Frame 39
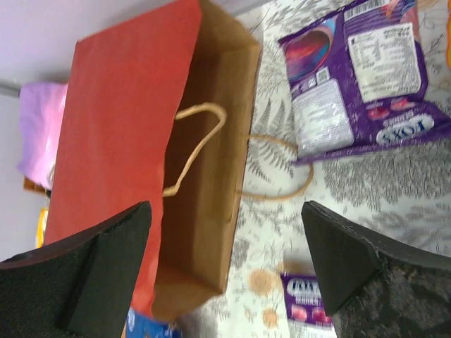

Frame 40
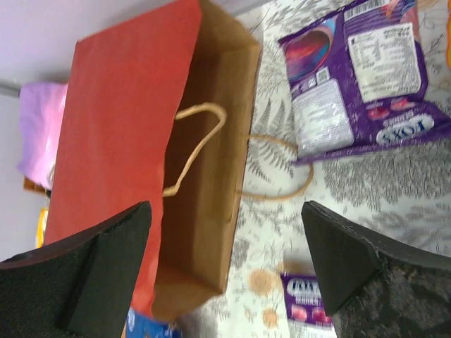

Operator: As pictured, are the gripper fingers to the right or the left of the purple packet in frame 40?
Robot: Left
